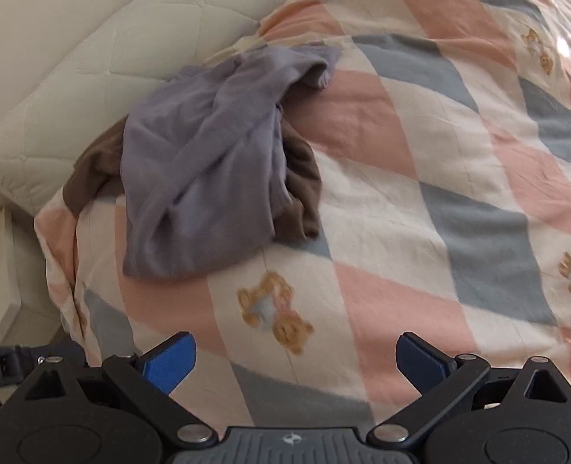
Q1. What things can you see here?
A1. I can see a patterned bedspread, a crumpled grey-purple and brown cloth, a pale quilted surface and a black gripper with blue pads.

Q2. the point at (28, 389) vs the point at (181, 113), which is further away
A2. The point at (181, 113)

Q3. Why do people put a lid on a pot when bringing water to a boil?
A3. To trap heat so it boils faster

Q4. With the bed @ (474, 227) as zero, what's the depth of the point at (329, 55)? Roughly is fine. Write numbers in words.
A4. Sixty-two millimetres

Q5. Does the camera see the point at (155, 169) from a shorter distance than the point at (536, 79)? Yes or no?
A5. Yes

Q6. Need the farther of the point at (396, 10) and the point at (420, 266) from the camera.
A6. The point at (396, 10)

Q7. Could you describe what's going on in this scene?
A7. A crumpled grey-purple and brown piece of clothing or cloth lies on a bedspread with pink, grey and cream patches and teddy bear prints. A pale quilted surface shows at the upper left. A black gripper with blue pads reaches in from the bottom edge.

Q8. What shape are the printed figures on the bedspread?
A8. Teddy bears

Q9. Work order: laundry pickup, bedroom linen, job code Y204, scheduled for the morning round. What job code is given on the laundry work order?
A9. Y204

